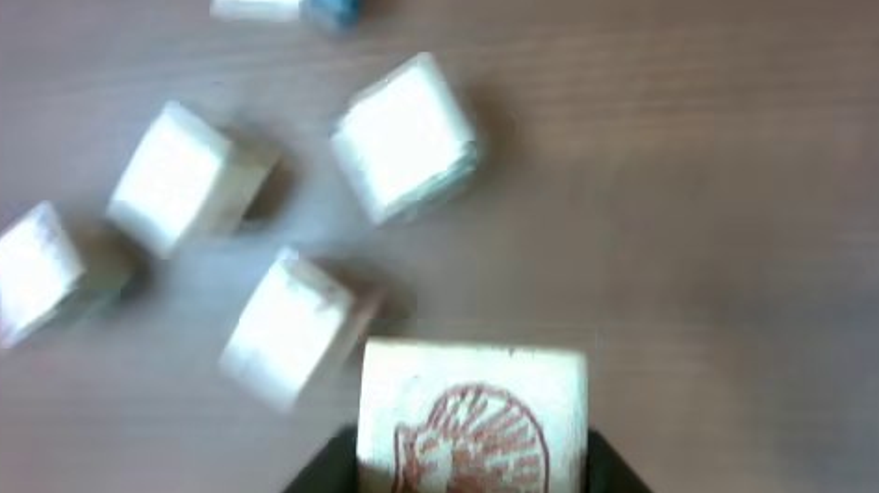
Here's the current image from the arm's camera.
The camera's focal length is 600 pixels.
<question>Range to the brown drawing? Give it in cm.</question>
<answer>8.1</answer>
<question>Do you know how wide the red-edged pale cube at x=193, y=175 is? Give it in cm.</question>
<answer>4.0</answer>
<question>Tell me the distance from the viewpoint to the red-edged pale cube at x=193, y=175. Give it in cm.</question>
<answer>19.2</answer>
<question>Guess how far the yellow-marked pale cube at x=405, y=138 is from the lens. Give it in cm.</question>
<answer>17.5</answer>
